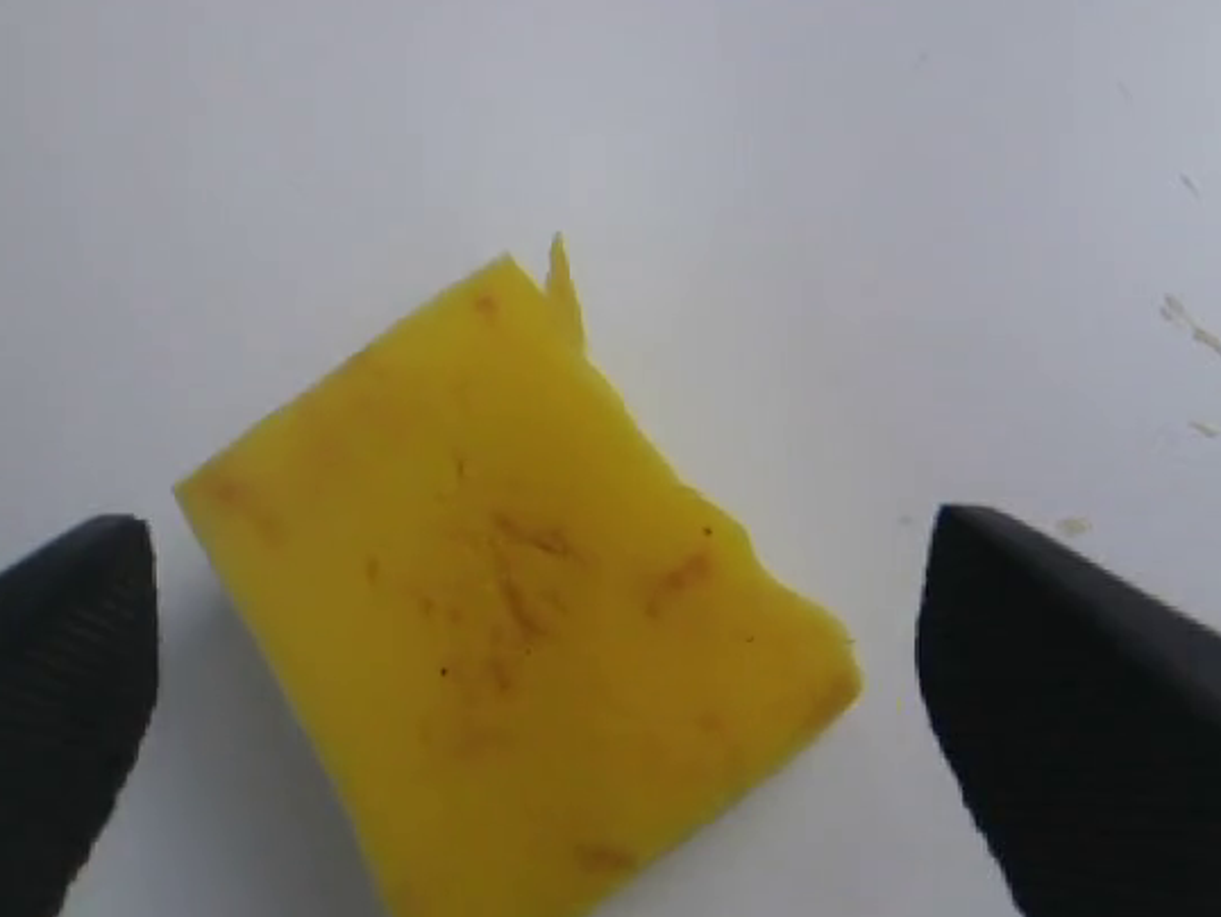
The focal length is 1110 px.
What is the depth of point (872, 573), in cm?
27.6
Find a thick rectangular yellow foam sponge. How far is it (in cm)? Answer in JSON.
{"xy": [541, 659], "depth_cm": 22.3}
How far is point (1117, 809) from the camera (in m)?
0.081
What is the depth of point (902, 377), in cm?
29.1
